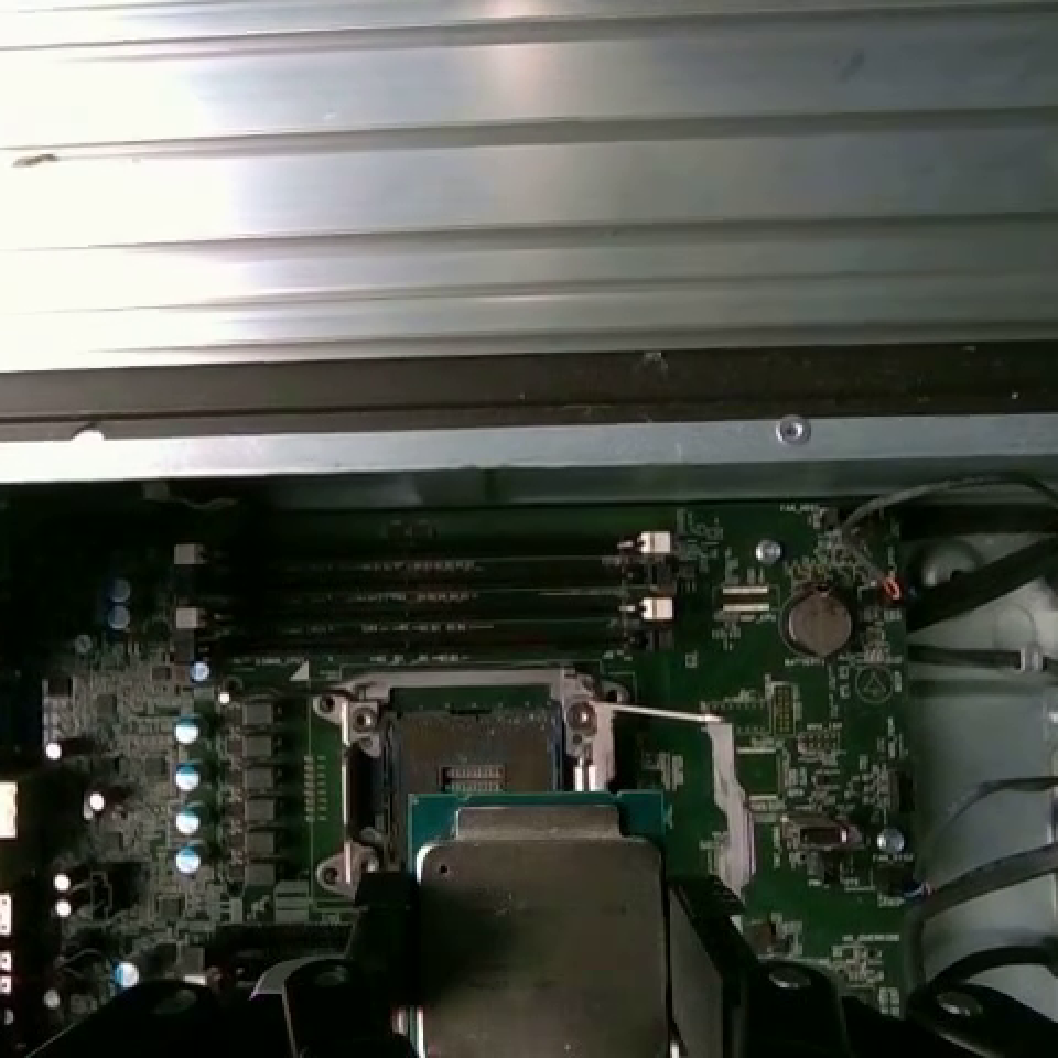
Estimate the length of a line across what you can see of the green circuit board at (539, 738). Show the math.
Real span ≈ 28.5 cm
Opposite edges: (47, 709), (907, 761)
Span in the image = √((907 − 47)² + (761 − 709)²) = 862 px
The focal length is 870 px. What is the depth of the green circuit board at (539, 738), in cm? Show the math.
Distance = focal length × real span / span in the image = 870 × 28.5 / 862 = 28.8 cm
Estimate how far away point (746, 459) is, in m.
0.14
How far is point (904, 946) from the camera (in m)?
0.27
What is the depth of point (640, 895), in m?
0.14
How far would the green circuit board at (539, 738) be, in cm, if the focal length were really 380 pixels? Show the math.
Distance = focal length × real span / span in the image = 380 × 28.5 / 862 = 12.6 cm
